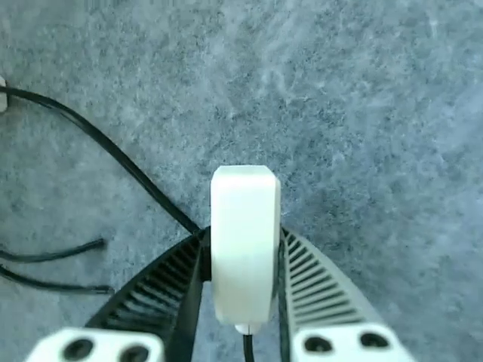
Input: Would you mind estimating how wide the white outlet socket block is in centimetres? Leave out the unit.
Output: 2
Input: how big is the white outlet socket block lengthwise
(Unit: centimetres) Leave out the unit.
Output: 6
